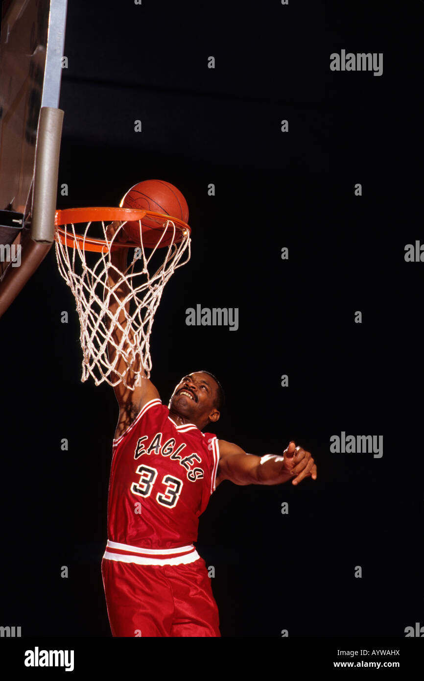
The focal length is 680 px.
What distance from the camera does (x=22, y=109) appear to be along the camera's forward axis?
219 cm

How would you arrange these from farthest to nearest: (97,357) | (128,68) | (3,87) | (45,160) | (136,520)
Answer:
(128,68)
(136,520)
(97,357)
(3,87)
(45,160)

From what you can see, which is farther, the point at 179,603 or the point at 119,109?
the point at 119,109

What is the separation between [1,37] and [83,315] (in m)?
1.20

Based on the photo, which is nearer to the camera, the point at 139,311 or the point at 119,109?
the point at 139,311

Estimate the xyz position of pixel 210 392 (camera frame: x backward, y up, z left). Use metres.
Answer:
(-4.05, -0.31, 0.01)

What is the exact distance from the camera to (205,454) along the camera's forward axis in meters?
3.87

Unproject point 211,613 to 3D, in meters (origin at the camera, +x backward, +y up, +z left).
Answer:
(-3.49, -1.41, 0.00)

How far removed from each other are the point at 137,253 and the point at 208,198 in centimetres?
160

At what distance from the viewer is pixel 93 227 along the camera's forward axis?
4738 millimetres

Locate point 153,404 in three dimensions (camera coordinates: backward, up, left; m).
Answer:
(-3.82, -0.36, 0.33)

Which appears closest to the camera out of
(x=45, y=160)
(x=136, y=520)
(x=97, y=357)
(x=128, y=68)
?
(x=45, y=160)

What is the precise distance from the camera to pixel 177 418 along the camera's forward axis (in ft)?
13.2

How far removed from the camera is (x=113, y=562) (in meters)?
3.49

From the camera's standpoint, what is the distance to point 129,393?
382cm

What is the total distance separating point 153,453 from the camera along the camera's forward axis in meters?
3.69

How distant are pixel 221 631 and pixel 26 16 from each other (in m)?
4.05

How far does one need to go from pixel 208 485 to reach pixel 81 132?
8.72 ft

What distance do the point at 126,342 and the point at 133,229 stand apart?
73 centimetres

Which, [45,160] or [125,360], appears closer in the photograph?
[45,160]

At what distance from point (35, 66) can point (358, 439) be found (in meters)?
3.68

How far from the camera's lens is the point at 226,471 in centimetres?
392

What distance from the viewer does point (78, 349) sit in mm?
4754
